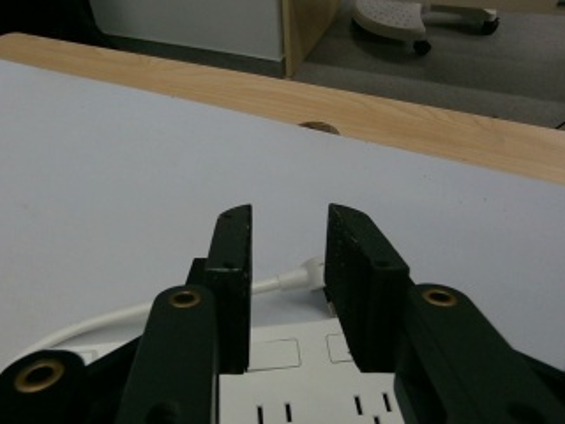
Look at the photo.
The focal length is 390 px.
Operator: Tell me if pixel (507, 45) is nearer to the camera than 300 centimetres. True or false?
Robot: true
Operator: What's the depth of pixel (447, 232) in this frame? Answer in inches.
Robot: 10.3
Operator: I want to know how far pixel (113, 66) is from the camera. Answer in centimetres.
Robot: 47.9
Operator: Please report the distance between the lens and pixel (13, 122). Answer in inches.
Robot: 14.7
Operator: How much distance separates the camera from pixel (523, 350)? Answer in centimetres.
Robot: 21.1
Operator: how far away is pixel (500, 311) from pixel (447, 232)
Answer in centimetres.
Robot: 5.9
